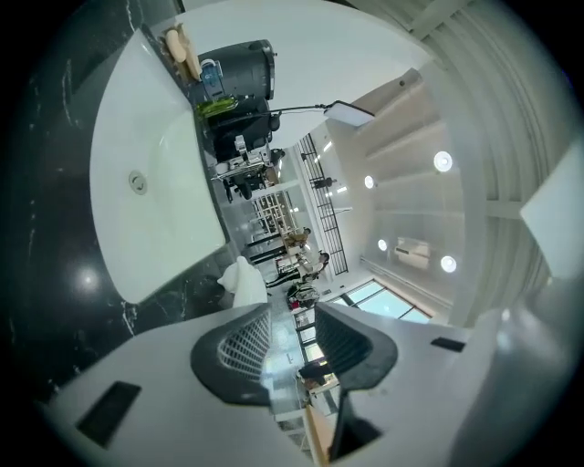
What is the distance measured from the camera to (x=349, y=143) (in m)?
5.770

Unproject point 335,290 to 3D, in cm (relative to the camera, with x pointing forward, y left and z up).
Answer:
(592.3, -188.0, -261.3)

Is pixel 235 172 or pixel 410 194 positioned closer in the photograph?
pixel 235 172

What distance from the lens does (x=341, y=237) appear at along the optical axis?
667.5cm

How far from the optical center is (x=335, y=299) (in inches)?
226.61

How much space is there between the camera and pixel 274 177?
6.644 meters

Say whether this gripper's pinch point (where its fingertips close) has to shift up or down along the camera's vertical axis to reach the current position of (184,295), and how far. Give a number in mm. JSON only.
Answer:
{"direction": "down", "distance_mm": 24}

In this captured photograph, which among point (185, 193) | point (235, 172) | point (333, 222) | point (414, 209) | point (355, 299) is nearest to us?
point (185, 193)

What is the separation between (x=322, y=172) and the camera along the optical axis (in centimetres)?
634.2

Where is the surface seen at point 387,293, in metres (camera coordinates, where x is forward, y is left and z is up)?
(5.098, -4.069, -2.615)

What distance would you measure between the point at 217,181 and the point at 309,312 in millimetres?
6462

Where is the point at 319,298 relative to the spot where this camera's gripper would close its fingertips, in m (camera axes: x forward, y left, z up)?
(5.748, -1.149, -2.903)

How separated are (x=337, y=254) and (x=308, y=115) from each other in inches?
230.09

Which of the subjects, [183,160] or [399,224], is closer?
[183,160]

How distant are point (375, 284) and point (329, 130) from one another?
761.9 centimetres

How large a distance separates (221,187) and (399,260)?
7.043 m

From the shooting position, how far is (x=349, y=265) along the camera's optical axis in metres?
6.863

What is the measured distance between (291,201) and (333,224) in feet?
8.101

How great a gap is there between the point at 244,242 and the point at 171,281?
8.929 feet

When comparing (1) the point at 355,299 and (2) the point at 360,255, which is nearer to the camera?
(1) the point at 355,299

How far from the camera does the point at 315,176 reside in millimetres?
6366

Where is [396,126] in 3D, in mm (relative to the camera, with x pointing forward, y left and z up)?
(3828, -3995, 4209)

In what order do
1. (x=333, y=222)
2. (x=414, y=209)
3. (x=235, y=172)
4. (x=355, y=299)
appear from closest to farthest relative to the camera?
1. (x=235, y=172)
2. (x=414, y=209)
3. (x=355, y=299)
4. (x=333, y=222)

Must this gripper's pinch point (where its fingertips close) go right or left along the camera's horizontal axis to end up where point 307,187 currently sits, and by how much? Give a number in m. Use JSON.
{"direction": "right", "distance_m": 0.619}

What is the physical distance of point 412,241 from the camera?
14.203ft

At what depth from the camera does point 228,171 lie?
1.294 ft

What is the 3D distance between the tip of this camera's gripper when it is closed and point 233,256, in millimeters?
305
